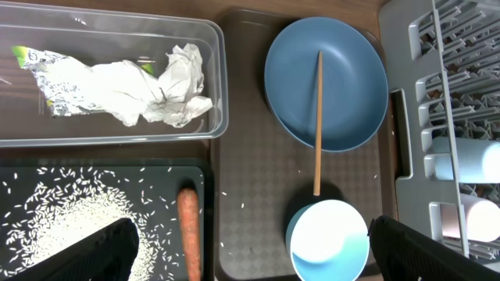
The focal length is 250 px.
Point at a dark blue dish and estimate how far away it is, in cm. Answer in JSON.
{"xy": [355, 79], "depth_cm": 42.6}
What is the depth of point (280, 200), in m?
0.382
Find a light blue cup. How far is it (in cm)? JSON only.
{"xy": [326, 230], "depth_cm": 39.1}
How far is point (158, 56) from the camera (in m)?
0.338
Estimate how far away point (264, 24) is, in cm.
40.7
